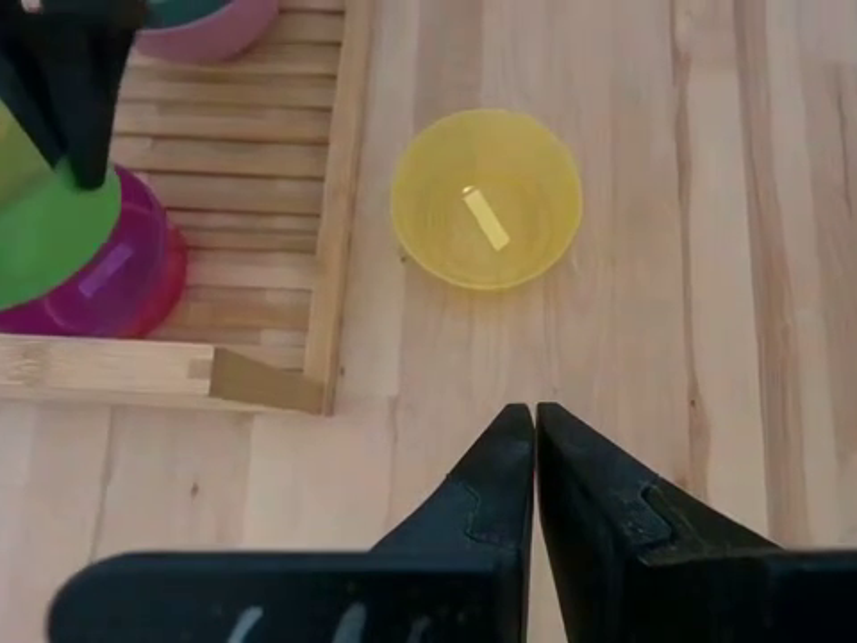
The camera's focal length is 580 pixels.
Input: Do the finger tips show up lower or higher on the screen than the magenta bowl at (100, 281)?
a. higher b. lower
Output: b
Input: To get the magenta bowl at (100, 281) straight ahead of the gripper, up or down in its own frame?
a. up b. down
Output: b
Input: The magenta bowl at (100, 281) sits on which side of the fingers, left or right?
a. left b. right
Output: a
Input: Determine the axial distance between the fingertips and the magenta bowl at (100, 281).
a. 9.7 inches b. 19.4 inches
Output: a
